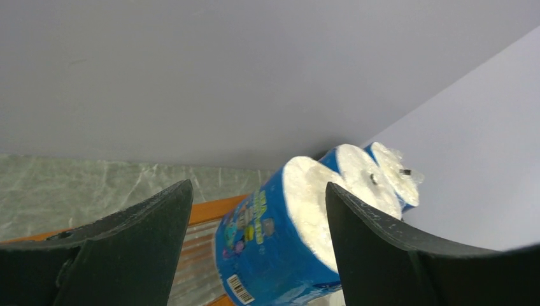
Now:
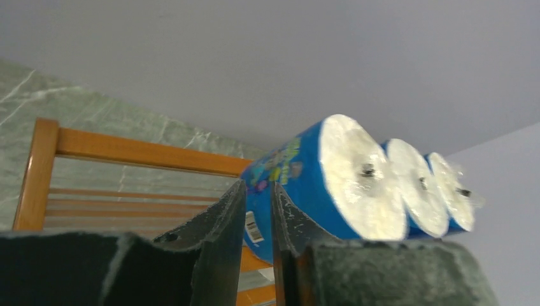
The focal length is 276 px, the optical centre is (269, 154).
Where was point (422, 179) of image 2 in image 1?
[372, 176]
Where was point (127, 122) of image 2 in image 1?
[60, 179]
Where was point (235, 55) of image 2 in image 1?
[166, 85]
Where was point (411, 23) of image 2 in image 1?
[328, 26]
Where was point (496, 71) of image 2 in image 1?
[406, 53]
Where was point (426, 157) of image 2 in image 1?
[369, 149]
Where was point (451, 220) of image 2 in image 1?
[402, 202]
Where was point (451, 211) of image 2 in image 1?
[400, 194]
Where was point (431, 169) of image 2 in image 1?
[376, 160]
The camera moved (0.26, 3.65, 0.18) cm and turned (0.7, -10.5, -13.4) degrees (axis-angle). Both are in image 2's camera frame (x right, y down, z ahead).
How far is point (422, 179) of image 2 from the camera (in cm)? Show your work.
In image 1: (372, 176)
Lens distortion: small
With the camera's turn undone = (372, 176) rotated by (-0.7, 10.5, 13.4) degrees = (425, 213)
Parallax in y = 213 - 179 = 34 px
Pixels from centre = 213 - 154 = 59 px
Depth = (focal length * move down - pixels from centre * move ahead) / parallax = (276 * 3.65 - 59 * 0.18) / 34 = (1007.4 - 10.62) / 34 = 996.78 / 34 = 29.3 cm
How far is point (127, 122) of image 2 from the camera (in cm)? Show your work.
In image 1: (60, 179)
Lens distortion: small
With the camera's turn undone = (60, 179) rotated by (-0.7, 10.5, 13.4) degrees = (130, 141)
Parallax in y = 141 - 122 = 19 px
Pixels from centre = 141 - 154 = -13 px
Depth = (focal length * move down - pixels from centre * move ahead) / parallax = (276 * 3.65 - (-13) * 0.18) / 19 = (1007.4 - (-2.34)) / 19 = 1009.74 / 19 = 53.1 cm
